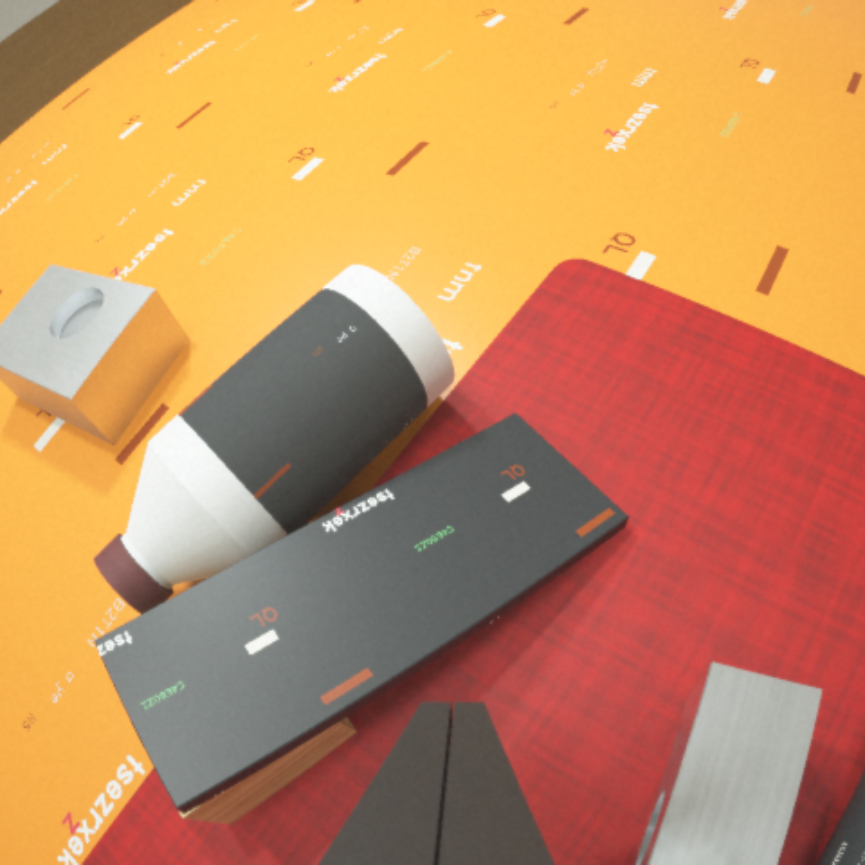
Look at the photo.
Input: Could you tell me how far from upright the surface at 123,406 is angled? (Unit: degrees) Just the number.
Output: 0
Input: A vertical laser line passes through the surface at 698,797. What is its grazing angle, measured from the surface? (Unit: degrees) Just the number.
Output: 90
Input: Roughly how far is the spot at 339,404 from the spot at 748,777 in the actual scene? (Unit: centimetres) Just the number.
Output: 17
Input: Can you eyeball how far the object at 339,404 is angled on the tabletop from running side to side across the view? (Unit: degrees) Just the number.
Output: 45
